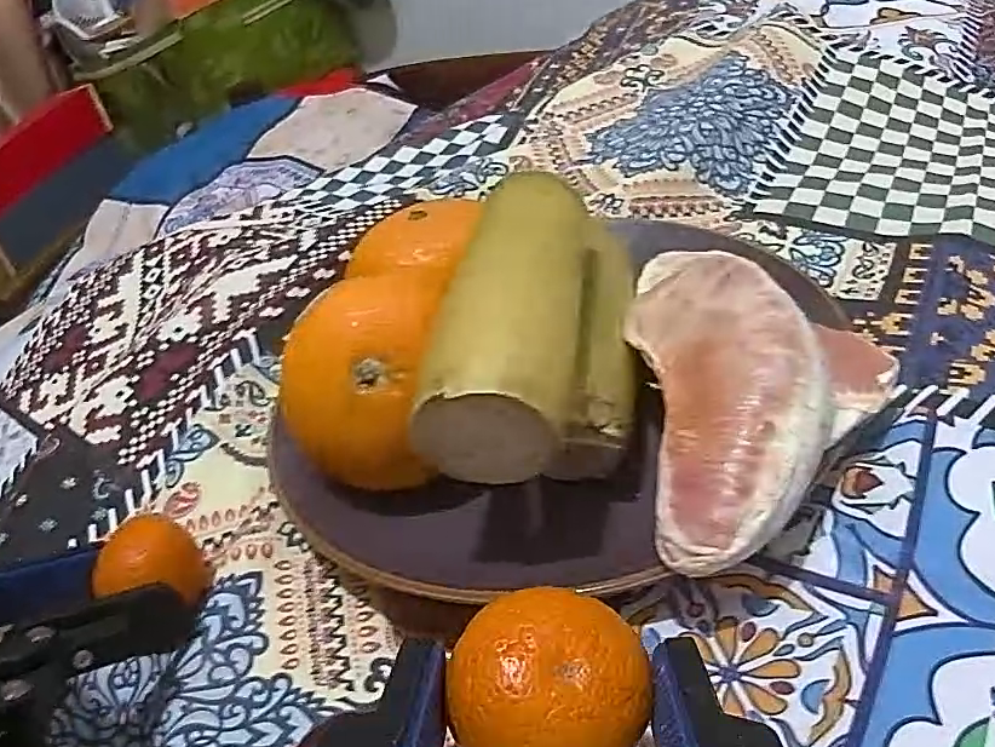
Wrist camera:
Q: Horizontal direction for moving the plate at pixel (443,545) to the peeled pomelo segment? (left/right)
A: right
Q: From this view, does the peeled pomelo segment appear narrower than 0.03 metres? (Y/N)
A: N
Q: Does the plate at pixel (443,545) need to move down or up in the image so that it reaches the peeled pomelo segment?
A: up
